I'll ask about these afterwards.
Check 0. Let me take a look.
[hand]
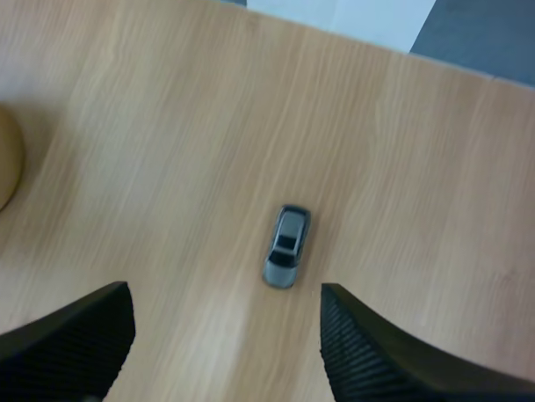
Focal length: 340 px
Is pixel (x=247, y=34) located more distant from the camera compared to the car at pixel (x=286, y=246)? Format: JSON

{"answer": true}

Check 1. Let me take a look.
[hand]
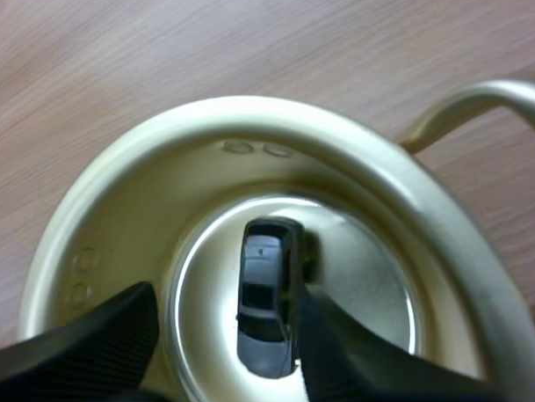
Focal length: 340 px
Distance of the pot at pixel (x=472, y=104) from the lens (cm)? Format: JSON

{"answer_cm": 13.8}

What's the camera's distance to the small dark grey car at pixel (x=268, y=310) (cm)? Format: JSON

{"answer_cm": 12.0}

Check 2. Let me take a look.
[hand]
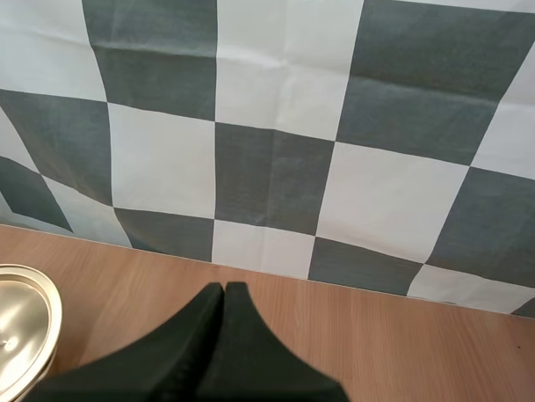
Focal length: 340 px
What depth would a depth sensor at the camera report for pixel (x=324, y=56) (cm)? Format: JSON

{"answer_cm": 37.4}

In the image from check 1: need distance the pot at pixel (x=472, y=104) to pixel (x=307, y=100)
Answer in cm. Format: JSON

{"answer_cm": 7.0}

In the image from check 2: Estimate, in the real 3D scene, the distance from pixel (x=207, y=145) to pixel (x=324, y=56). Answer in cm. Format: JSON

{"answer_cm": 18.8}

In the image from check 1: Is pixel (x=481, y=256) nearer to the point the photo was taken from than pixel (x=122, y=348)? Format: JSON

{"answer": true}

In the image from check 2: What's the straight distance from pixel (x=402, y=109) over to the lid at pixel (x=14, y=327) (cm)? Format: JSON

{"answer_cm": 49.7}

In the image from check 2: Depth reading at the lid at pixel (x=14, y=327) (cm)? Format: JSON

{"answer_cm": 37.3}

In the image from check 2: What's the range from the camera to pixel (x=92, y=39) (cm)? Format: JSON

{"answer_cm": 40.9}

